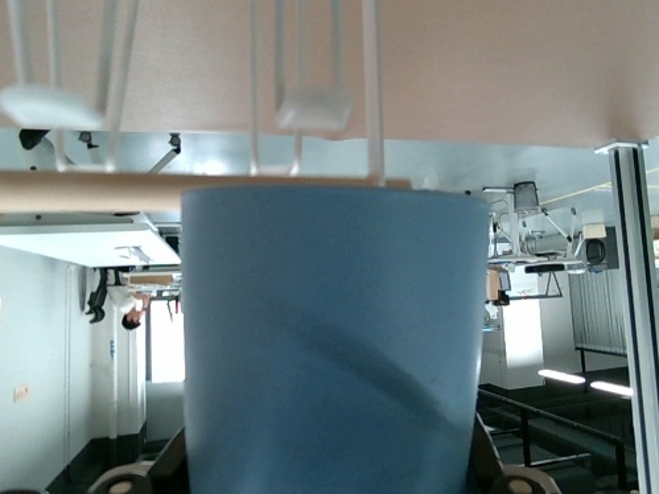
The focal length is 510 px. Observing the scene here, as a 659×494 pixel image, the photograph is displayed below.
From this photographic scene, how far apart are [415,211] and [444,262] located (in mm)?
14

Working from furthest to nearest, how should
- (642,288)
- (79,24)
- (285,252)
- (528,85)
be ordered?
(642,288)
(528,85)
(79,24)
(285,252)

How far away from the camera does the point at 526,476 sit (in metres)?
0.114

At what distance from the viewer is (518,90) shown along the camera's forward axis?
54.2 cm

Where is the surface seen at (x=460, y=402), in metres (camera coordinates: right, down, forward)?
(0.033, 0.039, 0.126)

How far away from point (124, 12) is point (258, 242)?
1.069 ft

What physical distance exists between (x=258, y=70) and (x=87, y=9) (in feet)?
0.485

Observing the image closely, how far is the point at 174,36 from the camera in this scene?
0.403 meters

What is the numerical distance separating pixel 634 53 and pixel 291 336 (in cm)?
50.1

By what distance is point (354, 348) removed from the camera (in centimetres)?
11.0

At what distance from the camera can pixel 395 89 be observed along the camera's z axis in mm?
530

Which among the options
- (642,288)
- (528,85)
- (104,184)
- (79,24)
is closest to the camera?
(104,184)

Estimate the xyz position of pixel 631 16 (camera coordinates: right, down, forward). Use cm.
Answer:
(24.4, -18.6, 38.8)

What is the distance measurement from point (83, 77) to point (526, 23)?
0.383 meters

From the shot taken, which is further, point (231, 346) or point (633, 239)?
point (633, 239)

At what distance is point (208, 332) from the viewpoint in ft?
0.402

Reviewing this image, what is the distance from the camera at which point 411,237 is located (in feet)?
0.359

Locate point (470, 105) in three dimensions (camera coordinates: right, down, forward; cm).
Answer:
(16.6, -16.7, 58.5)

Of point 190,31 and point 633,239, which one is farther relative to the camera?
point 633,239

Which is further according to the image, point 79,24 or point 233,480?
point 79,24

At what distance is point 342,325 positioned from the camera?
0.359ft

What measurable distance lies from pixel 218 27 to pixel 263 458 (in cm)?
35.5

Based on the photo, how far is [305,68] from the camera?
0.462 meters
